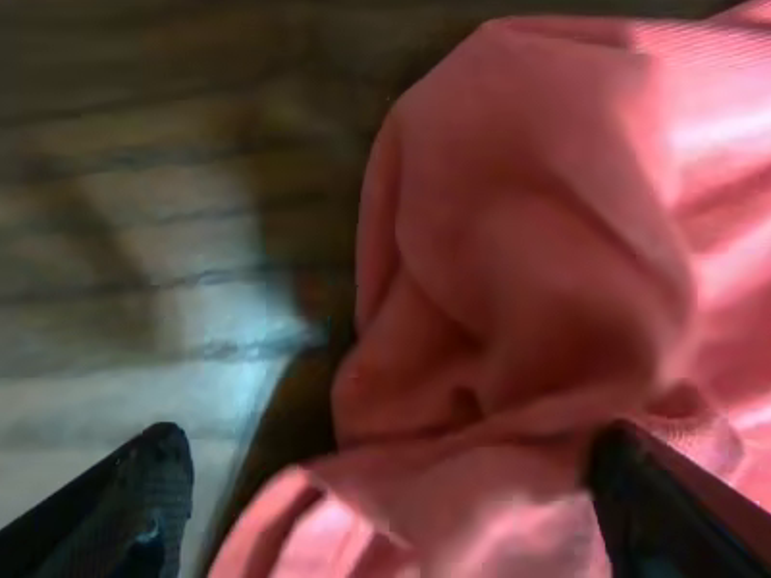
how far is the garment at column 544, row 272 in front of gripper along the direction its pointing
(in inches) 0.5 inches
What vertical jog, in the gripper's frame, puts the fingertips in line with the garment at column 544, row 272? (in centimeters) 2.4 centimeters up
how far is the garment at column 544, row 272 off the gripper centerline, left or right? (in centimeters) 2.4 centimeters to the right
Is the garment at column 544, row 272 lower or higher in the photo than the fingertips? higher
